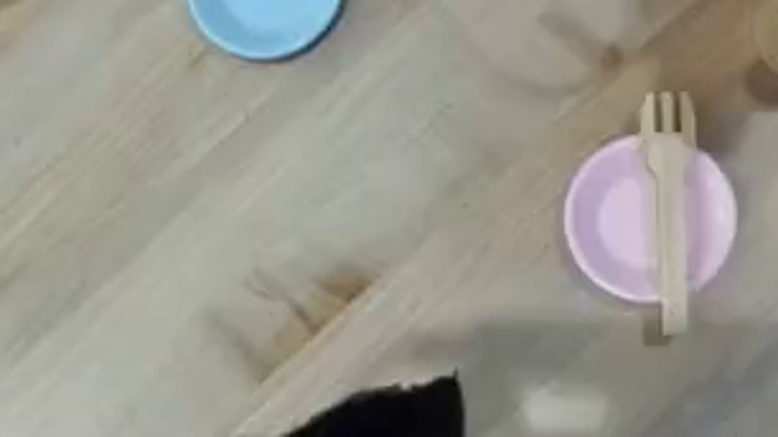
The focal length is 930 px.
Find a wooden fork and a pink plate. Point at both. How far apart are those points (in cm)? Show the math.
Wooden fork: at (667, 138), depth ≈ 42.8 cm
Pink plate: at (611, 189), depth ≈ 44.0 cm
Offset across the image ≈ 3.2 cm
Depth offset = 44.0 - 42.8 = 1.2 cm
Total distance = √(offset across the image² + depth offset²) = √(3.2² + 1.2²) = 3.4 cm
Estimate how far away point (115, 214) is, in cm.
46.3
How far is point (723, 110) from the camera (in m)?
0.444
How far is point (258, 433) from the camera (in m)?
0.448
